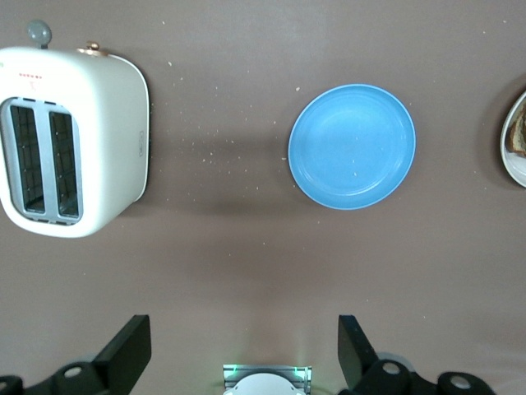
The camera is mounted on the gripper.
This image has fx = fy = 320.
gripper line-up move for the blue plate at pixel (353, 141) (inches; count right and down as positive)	(6.0, -5.0)
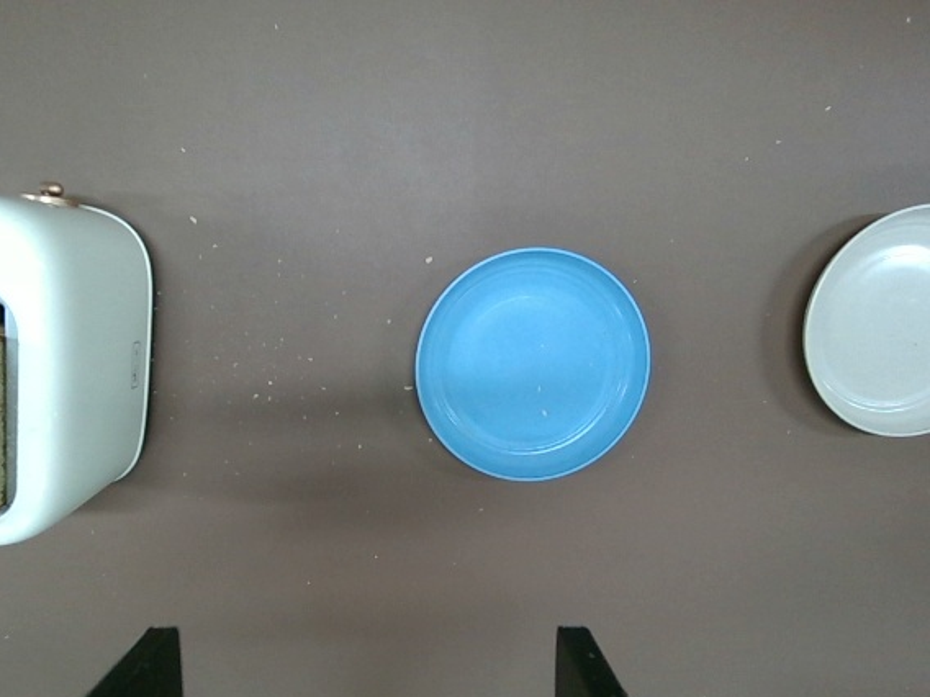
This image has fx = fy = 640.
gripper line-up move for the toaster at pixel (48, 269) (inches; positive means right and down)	(-8.2, -4.8)
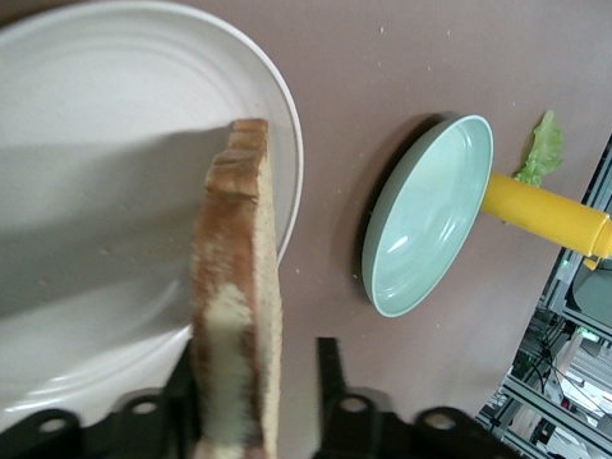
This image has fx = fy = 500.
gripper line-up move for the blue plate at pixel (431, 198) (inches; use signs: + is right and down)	(5.7, -0.5)
